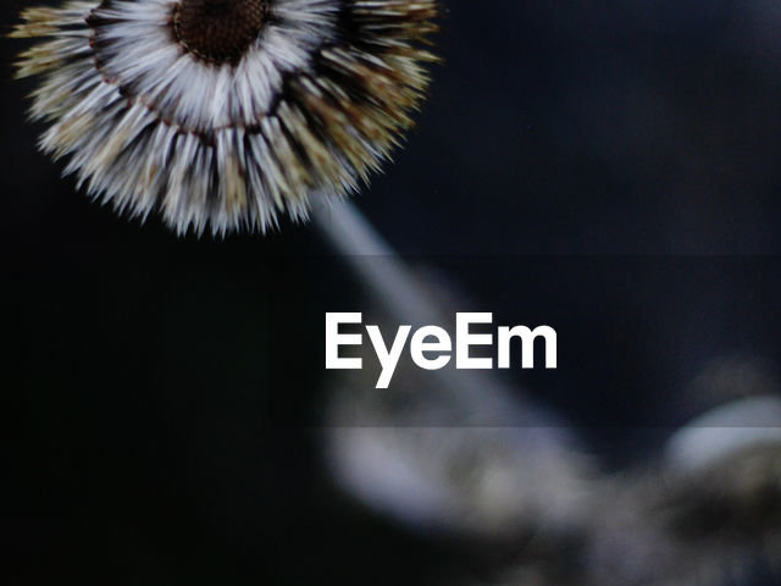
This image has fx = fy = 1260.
Depth of the dried seed fluff from the viewer?
a) 4 cm
b) 8 cm
c) 2 cm
d) 13 cm
b)
